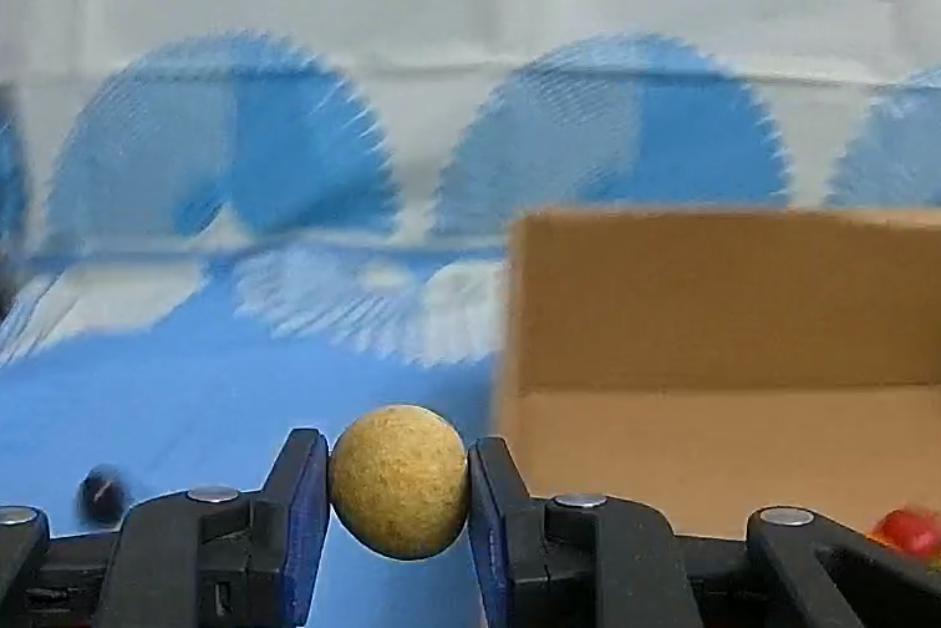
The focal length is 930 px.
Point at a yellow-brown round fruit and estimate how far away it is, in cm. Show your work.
Position in the image: (400, 481)
Edge pixels: (399, 405), (399, 560)
Apparent span = 560 − 405 = 155 px
Physical span ≈ 2.2 cm
Distance = focal length × physical span / apparent span = 930 × 2.2 / 155 = 13.2 cm
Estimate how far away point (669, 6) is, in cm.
64.6
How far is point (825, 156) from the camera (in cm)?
65.7
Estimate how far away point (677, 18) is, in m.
0.647
